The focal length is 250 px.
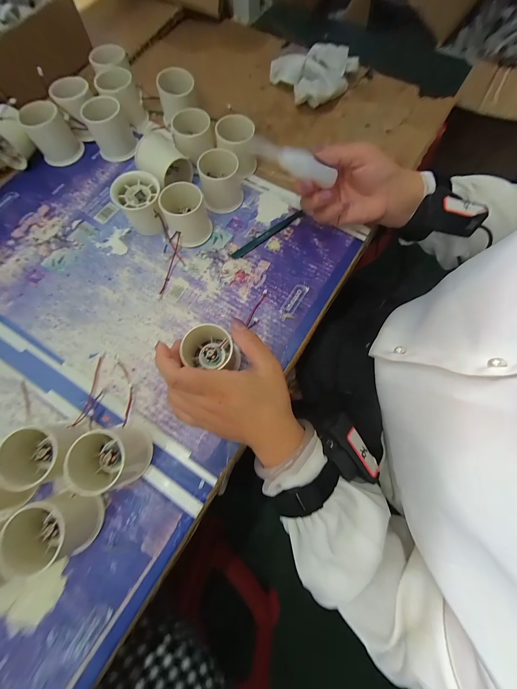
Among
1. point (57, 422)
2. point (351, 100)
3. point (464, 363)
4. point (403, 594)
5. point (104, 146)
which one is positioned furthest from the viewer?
point (351, 100)

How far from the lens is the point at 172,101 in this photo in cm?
34.6

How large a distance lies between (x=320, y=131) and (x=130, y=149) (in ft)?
0.954

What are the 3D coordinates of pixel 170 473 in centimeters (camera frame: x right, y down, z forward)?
(-8.9, 13.1, 25.8)

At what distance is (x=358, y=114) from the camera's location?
0.404 metres

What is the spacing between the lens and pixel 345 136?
1.338 ft

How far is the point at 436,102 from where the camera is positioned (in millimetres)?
408

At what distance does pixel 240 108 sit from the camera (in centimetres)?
41.0

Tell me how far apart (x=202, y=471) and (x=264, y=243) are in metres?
0.281

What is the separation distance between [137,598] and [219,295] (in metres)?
0.306

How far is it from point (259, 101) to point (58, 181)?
34.2 cm

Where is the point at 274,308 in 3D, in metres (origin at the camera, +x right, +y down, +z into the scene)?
(0.019, -0.044, 0.309)

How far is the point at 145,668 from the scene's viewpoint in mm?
344

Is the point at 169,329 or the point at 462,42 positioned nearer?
the point at 169,329

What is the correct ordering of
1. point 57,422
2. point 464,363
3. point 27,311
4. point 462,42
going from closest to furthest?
point 464,363, point 57,422, point 27,311, point 462,42

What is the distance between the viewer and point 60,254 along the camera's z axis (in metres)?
0.325

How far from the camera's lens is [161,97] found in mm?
348

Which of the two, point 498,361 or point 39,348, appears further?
point 39,348

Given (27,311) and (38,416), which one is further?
(27,311)

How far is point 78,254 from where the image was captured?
0.328 m

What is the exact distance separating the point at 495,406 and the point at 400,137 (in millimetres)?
437

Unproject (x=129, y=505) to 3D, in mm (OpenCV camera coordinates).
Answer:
(-126, 158, 249)

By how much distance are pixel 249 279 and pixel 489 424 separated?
26.1 centimetres
